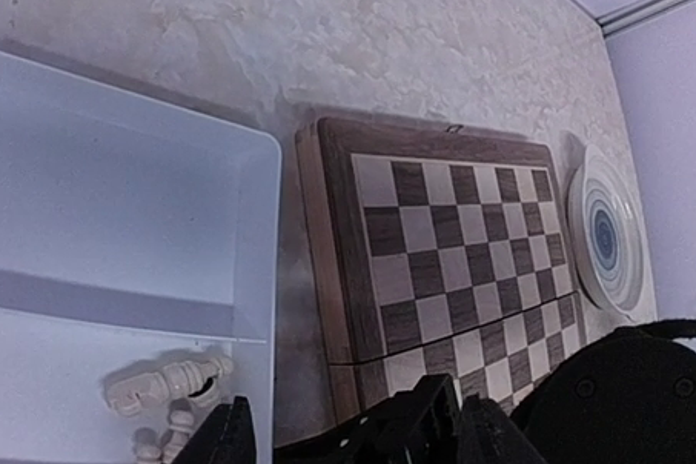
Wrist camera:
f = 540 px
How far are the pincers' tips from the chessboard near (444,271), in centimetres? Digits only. 26.7
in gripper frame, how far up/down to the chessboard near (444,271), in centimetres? down by 13.6
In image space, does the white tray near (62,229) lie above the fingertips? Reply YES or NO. YES
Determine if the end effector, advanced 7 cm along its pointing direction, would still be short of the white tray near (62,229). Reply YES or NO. YES
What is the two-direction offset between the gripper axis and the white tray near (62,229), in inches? left by 5.2; down by 1.6
